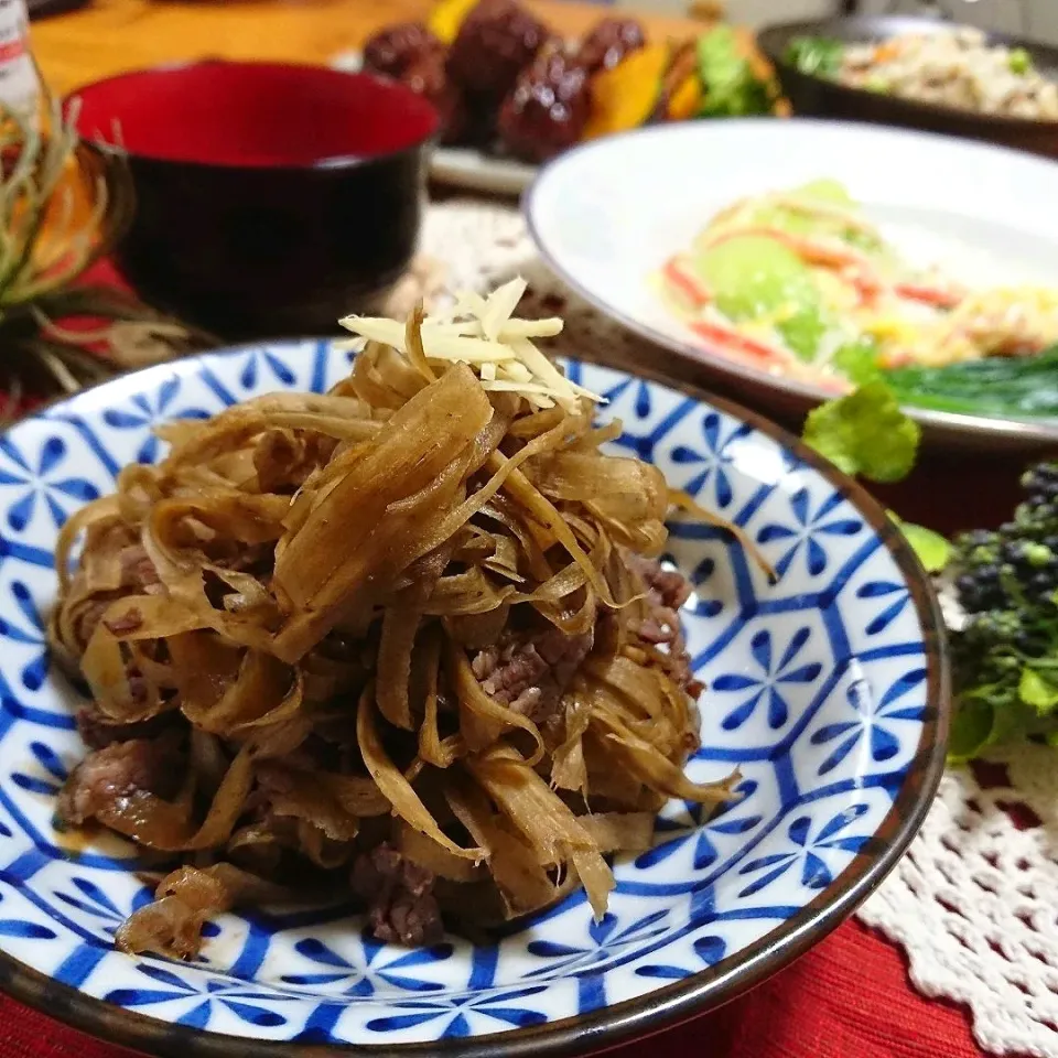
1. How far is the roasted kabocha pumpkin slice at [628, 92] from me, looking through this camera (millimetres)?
624 mm.
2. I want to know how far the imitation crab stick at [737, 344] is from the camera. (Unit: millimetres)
506 mm.
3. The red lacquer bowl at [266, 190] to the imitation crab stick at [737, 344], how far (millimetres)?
165 mm.
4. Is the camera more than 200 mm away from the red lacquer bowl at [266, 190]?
Yes.
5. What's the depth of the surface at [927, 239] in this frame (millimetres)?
595 mm.
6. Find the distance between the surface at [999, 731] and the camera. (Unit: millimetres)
369 mm.
